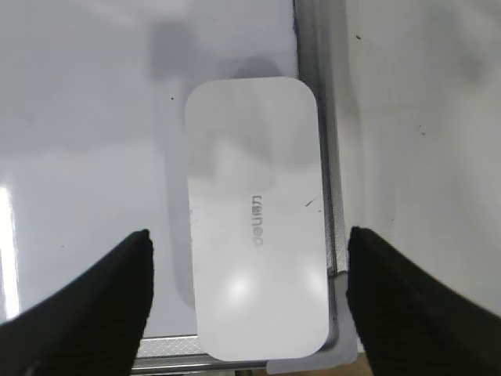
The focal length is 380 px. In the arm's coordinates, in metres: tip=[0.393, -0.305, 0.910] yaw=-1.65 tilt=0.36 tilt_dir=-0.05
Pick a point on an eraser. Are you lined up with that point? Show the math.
Eraser: pixel (255, 216)
Going straight down, the gripper lands at: (247, 223)
Offset right in the image ≈ 0.003 m
Offset up in the image ≈ 0.003 m
Image right, in the arm's axes = (cos(yaw), sin(yaw)) = (cos(-1.65), sin(-1.65)) = (-0.079, -0.997)
Image up, in the arm's axes = (-sin(yaw), cos(yaw)) = (0.997, -0.079)
Move = offset right · image right + offset up · image up = 0.003 · (-0.079, -0.997) + 0.003 · (0.997, -0.079) = (0.003, -0.003) m
New position = tip + move = (0.393, -0.305) + (0.003, -0.003) = (0.396, -0.308) m
Distance to move = √(0.003² + (-0.003)²) = 0.004 m
Lined up (within 0.02 m)? 0.004 < 0.02, so yes
